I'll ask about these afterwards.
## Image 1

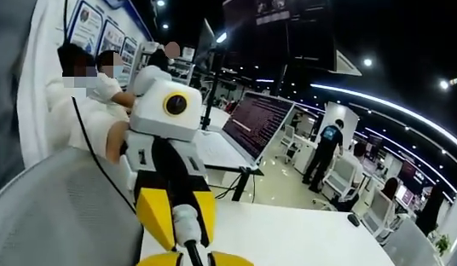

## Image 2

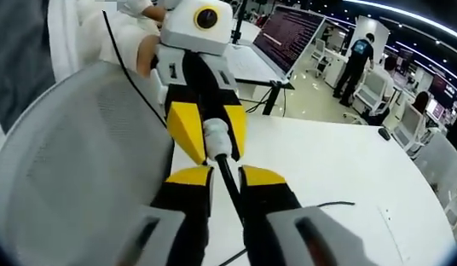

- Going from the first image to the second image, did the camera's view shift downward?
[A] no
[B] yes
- B
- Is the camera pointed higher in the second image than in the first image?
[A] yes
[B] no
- B
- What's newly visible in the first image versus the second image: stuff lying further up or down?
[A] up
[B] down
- A
